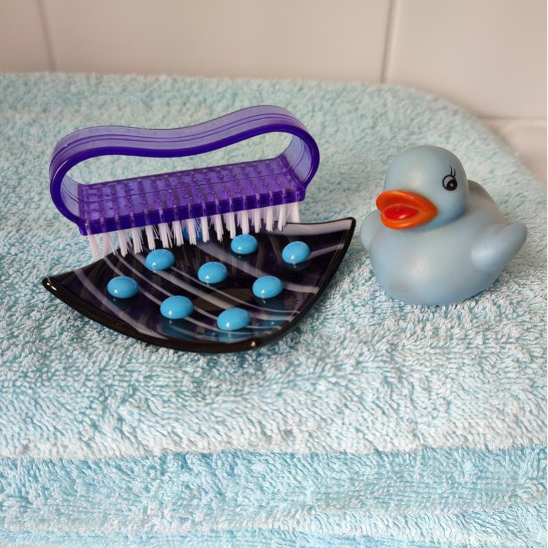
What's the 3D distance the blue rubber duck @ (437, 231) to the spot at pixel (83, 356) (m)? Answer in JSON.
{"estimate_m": 0.127}
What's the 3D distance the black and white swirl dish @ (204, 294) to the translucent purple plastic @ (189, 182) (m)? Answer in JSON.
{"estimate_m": 0.054}
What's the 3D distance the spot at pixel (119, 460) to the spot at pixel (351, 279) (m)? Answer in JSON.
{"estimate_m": 0.107}
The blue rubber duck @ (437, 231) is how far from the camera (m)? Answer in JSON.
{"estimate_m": 0.319}
